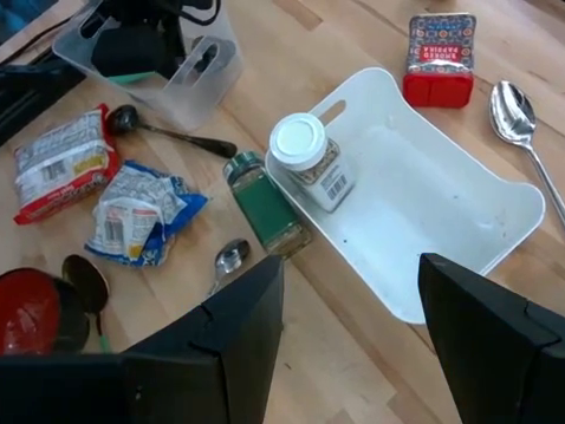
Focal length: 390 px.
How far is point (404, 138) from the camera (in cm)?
39.4
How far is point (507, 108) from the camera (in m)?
0.366
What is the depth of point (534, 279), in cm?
32.8
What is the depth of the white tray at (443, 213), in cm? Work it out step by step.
Real size ≈ 20.9 cm
Opposite edges: (326, 97), (484, 273)
Apparent size = √((484 - 326)² + (273 - 97)²) = 237 px
Distance = focal length × real size / apparent size = 390 × 20.9 / 237 = 34.4 cm
